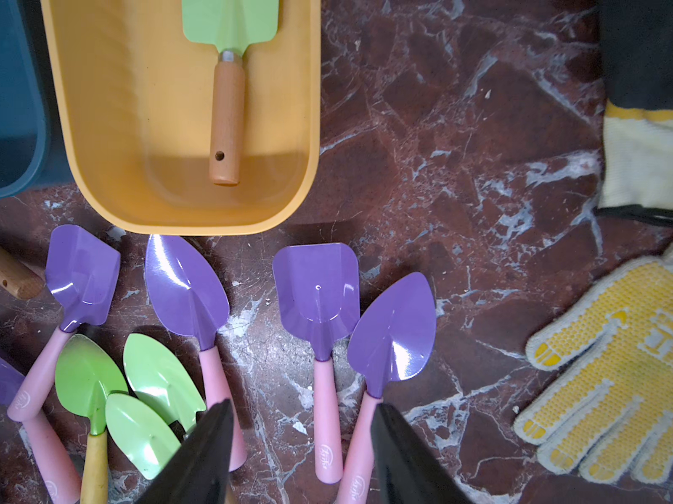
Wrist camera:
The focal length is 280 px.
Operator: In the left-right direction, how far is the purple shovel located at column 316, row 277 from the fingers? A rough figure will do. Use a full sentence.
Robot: In the left-right direction, the purple shovel located at column 316, row 277 is displaced from the claw by 0.01 m right.
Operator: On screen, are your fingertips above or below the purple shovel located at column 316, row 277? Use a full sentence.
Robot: In the photo, the fingertips are below the purple shovel located at column 316, row 277.
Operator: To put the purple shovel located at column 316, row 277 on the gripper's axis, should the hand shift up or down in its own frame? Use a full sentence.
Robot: To aim directly at the purple shovel located at column 316, row 277, the end effector must shift, in its own frame, down.
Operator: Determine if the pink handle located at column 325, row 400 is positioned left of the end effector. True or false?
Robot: False.
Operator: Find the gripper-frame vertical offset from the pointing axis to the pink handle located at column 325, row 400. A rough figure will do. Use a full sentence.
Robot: The gripper's vertical error to the pink handle located at column 325, row 400, expressed in its own frame, is 0.13 m down.
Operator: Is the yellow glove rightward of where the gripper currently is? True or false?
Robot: True.
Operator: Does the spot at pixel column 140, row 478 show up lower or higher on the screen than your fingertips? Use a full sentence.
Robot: The spot at pixel column 140, row 478 is lower in the photo.
